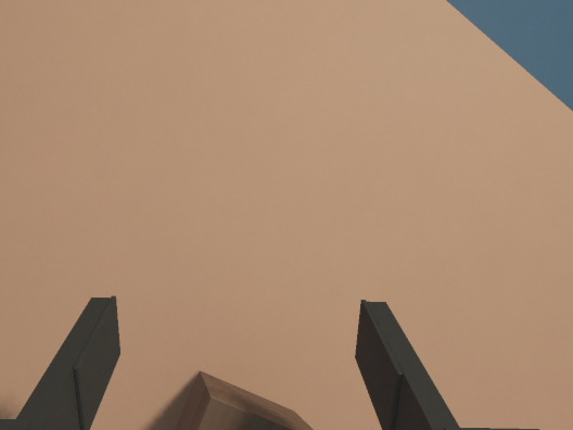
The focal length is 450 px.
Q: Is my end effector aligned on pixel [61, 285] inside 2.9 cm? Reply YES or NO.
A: NO
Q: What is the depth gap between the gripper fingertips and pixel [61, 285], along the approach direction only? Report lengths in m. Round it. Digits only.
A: 0.04
